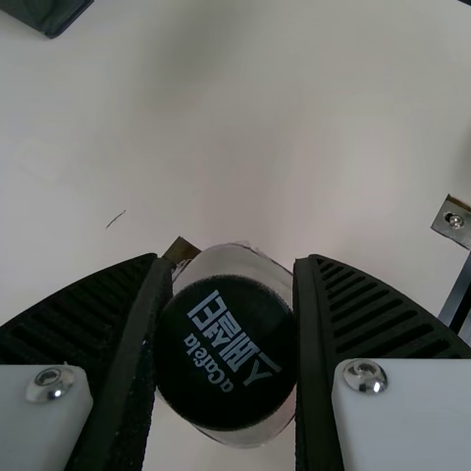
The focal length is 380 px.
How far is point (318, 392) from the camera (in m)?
0.074
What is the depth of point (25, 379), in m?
0.068
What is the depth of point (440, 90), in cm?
38.4
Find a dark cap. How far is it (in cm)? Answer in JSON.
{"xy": [225, 334], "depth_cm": 9.9}
